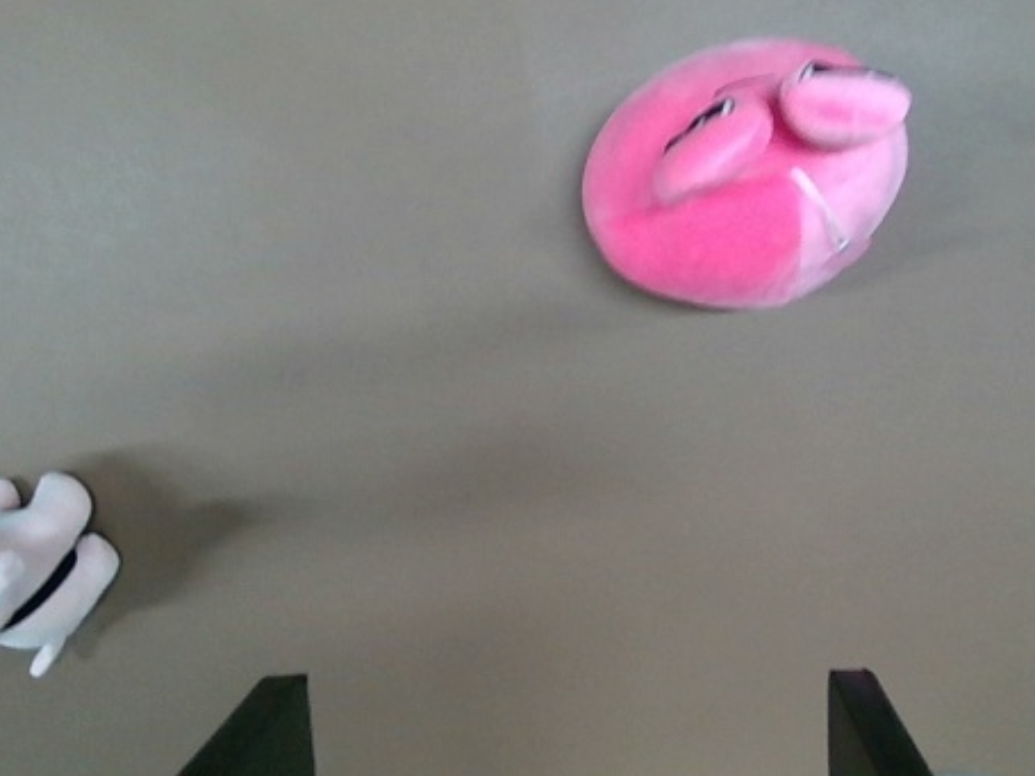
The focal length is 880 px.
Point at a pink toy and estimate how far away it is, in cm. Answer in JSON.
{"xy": [742, 178], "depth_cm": 44.9}
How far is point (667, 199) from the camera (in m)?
0.426
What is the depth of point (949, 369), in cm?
61.1
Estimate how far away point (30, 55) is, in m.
0.585
